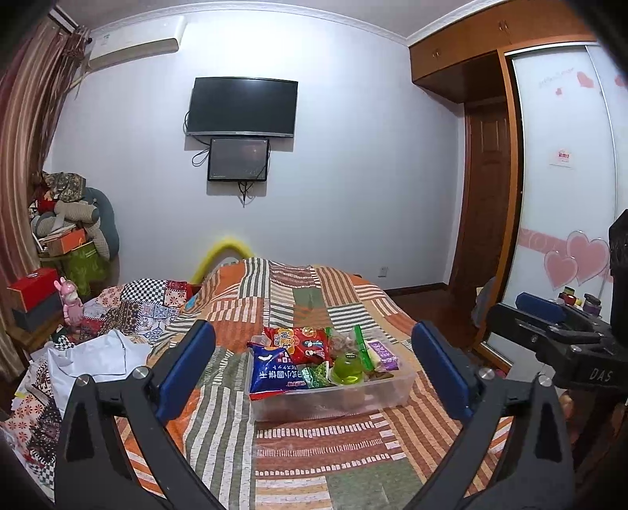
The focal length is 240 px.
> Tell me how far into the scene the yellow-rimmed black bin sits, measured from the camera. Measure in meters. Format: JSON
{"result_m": null}
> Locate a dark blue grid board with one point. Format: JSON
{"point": null}
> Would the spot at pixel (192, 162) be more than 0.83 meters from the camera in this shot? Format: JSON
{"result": true}
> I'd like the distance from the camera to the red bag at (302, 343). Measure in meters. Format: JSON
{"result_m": 0.39}
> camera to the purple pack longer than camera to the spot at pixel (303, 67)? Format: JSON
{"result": false}
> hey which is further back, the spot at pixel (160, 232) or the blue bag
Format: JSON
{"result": "spot at pixel (160, 232)"}
